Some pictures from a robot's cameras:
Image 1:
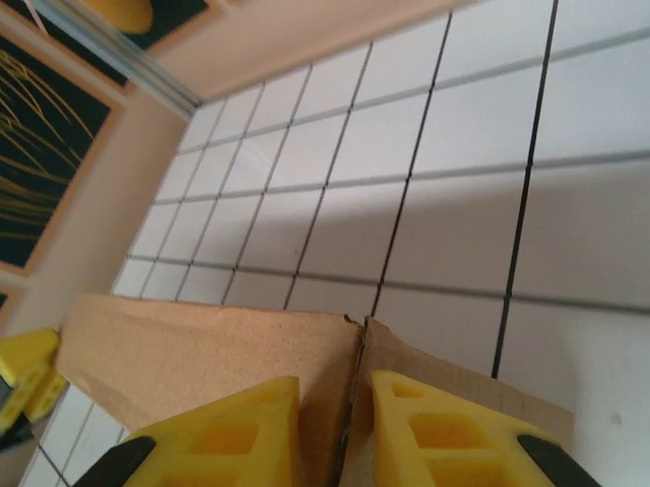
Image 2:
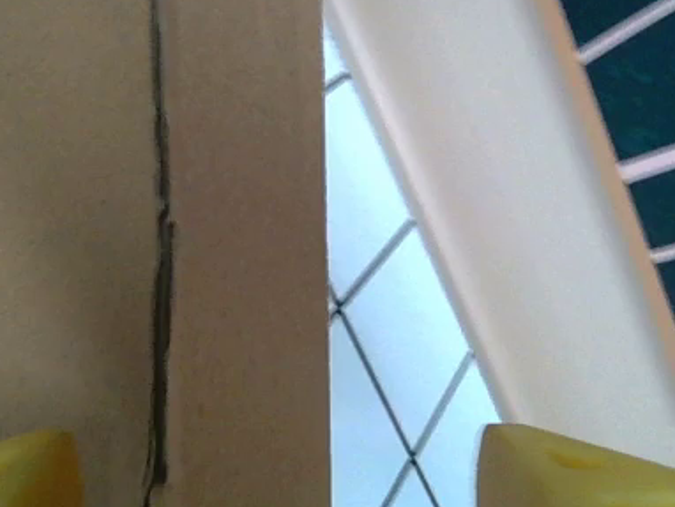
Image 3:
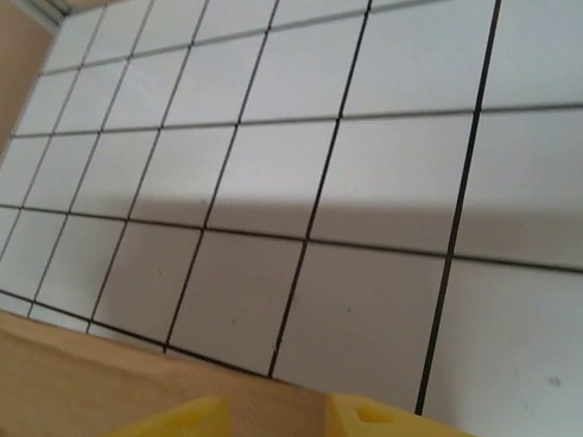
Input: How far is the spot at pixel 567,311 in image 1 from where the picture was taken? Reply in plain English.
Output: 9.3 in.
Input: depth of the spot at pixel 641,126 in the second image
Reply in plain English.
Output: Maybe 15.5 in.
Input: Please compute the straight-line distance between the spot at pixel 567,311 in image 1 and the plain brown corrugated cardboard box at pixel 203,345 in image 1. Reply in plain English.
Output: approx 8.2 in
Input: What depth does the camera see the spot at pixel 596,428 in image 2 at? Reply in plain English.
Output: Estimated at 20.1 in.
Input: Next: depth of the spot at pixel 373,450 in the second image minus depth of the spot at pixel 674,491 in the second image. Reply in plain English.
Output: Roughly 11.8 in.
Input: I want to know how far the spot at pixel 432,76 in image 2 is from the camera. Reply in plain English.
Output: 16.9 in from the camera.
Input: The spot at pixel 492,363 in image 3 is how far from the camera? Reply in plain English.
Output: Its depth is about 9.9 in.
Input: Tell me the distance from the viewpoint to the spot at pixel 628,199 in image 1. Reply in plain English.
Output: Depth: 9.5 in.
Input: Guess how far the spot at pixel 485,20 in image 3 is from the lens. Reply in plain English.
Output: It's roughly 13.3 in from the lens.
